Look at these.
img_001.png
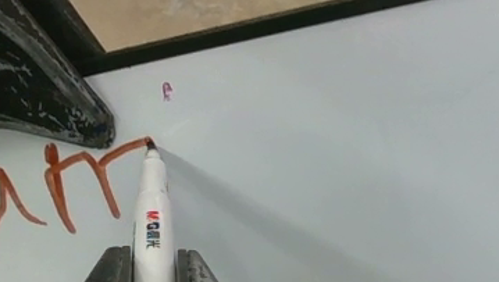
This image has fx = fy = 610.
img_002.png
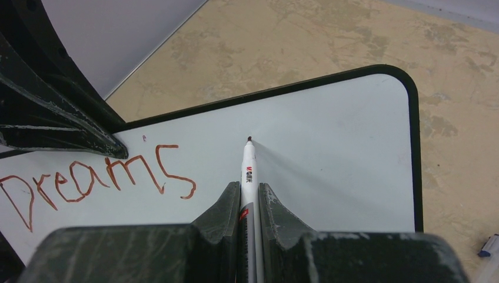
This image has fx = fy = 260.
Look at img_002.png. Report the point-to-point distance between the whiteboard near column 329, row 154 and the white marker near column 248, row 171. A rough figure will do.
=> Approximately 7 centimetres.
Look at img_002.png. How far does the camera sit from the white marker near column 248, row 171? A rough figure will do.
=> Approximately 14 centimetres.
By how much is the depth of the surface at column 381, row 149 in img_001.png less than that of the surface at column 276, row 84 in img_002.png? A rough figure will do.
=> 29 centimetres.
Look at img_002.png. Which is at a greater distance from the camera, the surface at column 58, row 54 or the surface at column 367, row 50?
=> The surface at column 367, row 50.
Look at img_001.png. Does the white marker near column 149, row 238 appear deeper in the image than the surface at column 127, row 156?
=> No.
